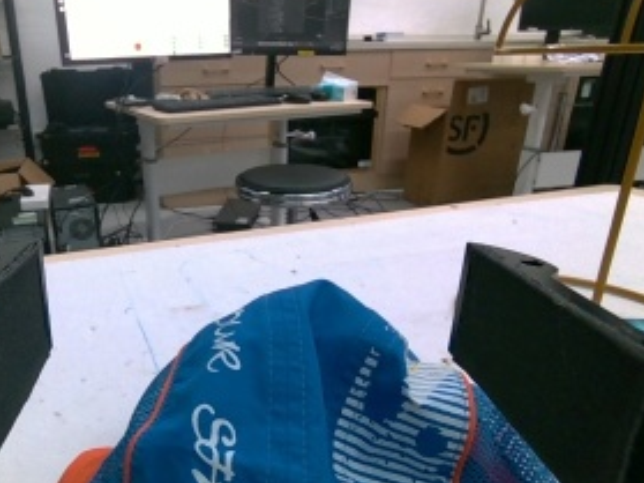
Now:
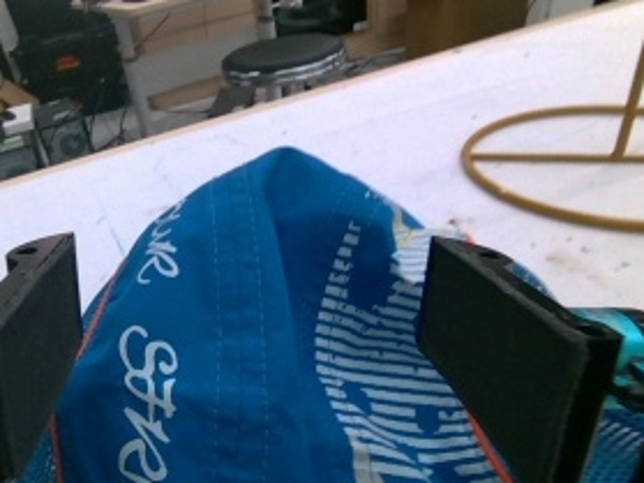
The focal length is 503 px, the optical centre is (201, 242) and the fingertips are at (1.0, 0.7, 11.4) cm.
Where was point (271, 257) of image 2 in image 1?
[312, 366]
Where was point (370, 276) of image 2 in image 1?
[384, 394]
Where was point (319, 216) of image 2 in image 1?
[348, 339]
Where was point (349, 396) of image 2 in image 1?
out of view
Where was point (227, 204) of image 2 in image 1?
[280, 319]
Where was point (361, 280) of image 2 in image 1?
[376, 397]
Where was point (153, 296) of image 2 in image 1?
[220, 383]
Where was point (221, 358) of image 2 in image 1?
[271, 440]
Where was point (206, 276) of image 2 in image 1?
[262, 373]
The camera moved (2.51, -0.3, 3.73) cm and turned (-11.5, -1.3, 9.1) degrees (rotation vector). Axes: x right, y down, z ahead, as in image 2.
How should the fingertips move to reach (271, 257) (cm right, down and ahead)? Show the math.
Match in image 1: (312, 366)
Lens distortion: small
Without the rotation = (312, 366) rotated by (11.5, 1.3, -9.1) degrees = (331, 244)
Disparity in x = 331 - 271 = 60 px
Pixels from centre = 331 - 201 = 130 px
Depth = (focal length × move right - pixels from centre × move ahead) / disparity = (503 × 2.51 - 130 × 3.73) / 60 = (1262.53 - 484.9) / 60 = 777.63 / 60 = 13.0 cm
Right of the camera = (x - centre x) × depth / focal length = (271 - 201) × 13.0 / 503 = 1.8 cm
Down from the camera = (y - centre y) × depth / focal length = (257 - 242) × 13.0 / 503 = 0.4 cm
Offset = (right, down, depth) - fingertips = (1.8, 0.4, 13.0) - (1.0, 0.7, 11.4) = (0.8, -0.3, 1.6) cm
Would closing now pinch that exact spot? no
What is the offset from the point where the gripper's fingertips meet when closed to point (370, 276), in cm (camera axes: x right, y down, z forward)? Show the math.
Match in image 1: (384, 394)
Lens distortion: small
Without the rotation = (384, 394) rotated by (11.5, 1.3, -9.1) degrees = (404, 260)
Disparity in x = 404 - 370 = 34 px
Pixels from centre = 404 - 201 = 203 px
Depth = (focal length × move right - pixels from centre × move ahead) / disparity = (503 × 2.51 - 203 × 3.73) / 34 = (1262.53 - 757.19) / 34 = 505.34 / 34 = 14.9 cm
Right of the camera = (x - centre x) × depth / focal length = (370 - 201) × 14.9 / 503 = 5.0 cm
Down from the camera = (y - centre y) × depth / focal length = (276 - 242) × 14.9 / 503 = 1.0 cm
Offset = (right, down, depth) - fingertips = (5.0, 1.0, 14.9) - (1.0, 0.7, 11.4) = (4.0, 0.3, 3.5) cm
Would closing now pinch that exact spot? no
